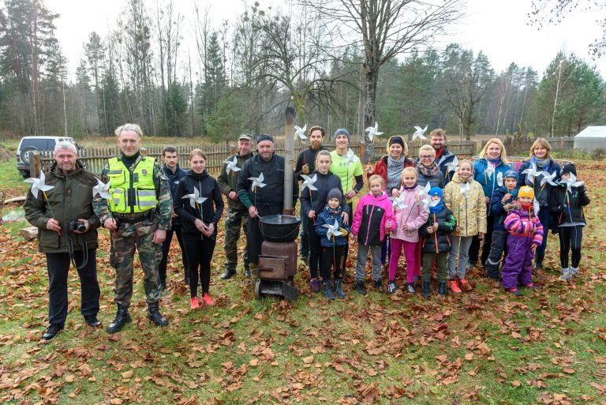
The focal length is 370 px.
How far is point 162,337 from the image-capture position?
399 centimetres

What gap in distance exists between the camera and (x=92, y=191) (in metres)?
3.73

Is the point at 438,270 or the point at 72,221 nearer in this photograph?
the point at 72,221

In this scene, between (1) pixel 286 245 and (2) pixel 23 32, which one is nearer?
(1) pixel 286 245

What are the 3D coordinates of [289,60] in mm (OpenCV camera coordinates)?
(-686, -7483, 19328)

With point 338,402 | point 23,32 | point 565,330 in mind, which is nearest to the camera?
point 338,402

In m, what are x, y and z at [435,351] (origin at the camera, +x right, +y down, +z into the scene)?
(1.39, 1.57, 3.87)

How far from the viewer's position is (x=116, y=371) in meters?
3.46

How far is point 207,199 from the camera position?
4.40 m

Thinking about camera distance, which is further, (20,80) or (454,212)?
(20,80)

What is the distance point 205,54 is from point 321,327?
37893 mm

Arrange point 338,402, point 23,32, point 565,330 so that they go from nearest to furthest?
1. point 338,402
2. point 565,330
3. point 23,32

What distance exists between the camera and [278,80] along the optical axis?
64.1 ft

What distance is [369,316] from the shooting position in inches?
176

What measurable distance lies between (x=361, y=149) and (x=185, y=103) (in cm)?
2634

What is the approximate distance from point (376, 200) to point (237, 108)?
23.6 metres

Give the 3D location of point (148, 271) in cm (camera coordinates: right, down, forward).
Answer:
(-169, 75, 402)

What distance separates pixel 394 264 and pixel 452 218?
3.24 ft

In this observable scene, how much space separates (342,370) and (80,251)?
2.99 metres

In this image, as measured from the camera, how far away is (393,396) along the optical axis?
10.6ft

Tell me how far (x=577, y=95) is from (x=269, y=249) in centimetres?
3811

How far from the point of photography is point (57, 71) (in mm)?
33812

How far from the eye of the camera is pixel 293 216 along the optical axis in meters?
4.60
